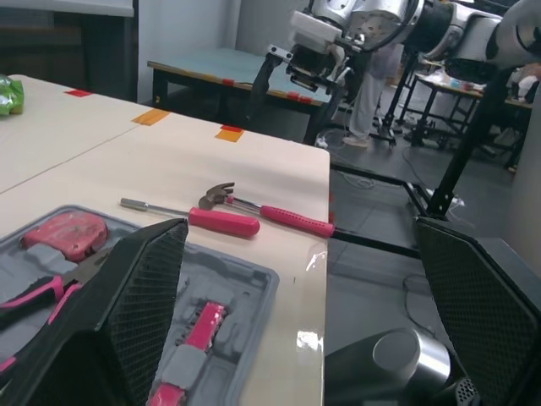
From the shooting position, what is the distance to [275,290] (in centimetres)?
30.6

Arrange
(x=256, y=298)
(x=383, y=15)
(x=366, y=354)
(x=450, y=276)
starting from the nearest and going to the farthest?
(x=450, y=276), (x=256, y=298), (x=383, y=15), (x=366, y=354)

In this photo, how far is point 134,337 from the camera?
0.07 m

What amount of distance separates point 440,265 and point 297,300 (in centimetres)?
25.4

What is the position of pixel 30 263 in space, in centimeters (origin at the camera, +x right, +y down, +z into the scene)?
(-21.0, 5.4, 28.3)

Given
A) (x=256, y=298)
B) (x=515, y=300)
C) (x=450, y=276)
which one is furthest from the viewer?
(x=256, y=298)

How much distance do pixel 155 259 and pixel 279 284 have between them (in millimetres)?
277

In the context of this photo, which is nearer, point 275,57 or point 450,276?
point 450,276

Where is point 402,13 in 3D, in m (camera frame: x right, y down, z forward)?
(0.139, -0.202, 0.357)

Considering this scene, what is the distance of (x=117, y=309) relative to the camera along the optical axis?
5.9 centimetres

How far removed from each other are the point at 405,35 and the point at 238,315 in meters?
0.35

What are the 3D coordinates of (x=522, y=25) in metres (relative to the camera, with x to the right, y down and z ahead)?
(0.246, -0.173, 0.327)

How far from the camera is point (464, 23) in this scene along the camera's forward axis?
15.18 inches

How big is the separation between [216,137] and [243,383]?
543 mm

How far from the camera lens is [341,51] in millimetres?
357

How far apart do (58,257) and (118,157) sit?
0.27 m

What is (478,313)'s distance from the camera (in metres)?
0.07

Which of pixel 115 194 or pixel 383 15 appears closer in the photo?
pixel 383 15

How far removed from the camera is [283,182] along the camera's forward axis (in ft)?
1.84

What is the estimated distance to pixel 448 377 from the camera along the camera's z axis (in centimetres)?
35.2

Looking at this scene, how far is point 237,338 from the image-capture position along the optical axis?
25.8 centimetres

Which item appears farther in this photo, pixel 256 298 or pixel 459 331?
pixel 256 298
